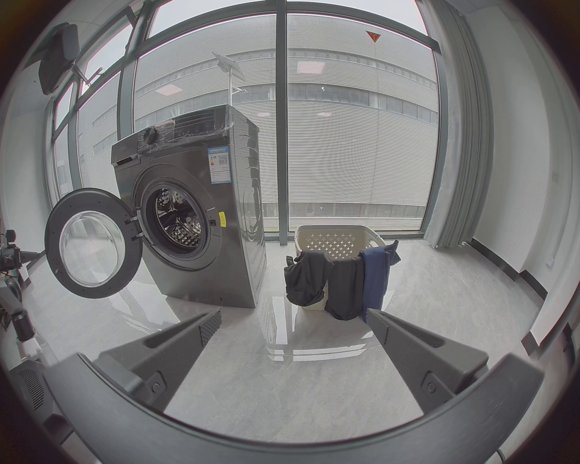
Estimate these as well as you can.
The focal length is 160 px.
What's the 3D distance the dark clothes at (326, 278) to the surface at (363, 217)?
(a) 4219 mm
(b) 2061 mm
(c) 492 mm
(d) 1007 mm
d
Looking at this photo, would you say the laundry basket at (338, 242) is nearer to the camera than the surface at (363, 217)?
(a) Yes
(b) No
a
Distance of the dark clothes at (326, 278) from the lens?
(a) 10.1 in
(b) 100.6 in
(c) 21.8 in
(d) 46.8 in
c
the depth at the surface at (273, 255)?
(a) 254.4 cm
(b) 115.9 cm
b
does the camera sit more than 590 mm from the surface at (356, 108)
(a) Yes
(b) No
a
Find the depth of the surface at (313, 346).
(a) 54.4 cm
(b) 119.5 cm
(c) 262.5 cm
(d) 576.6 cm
a
